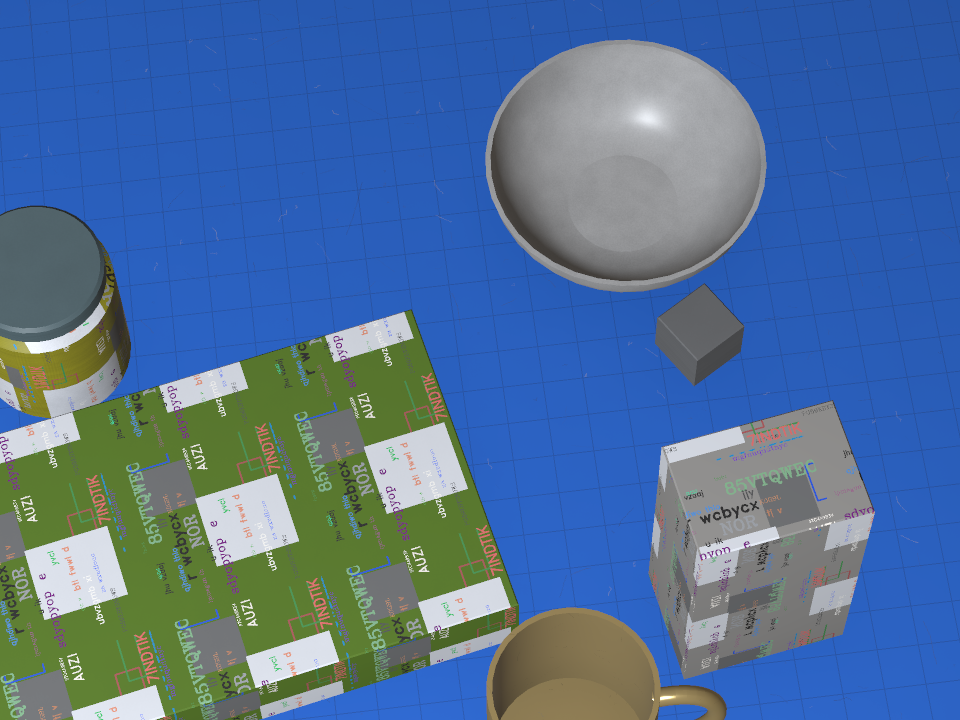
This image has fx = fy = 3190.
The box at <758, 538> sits 1.6 m from the camera.
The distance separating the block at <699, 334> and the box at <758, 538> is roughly 0.2 m.
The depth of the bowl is 1.9 m.
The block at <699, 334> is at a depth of 1.8 m.
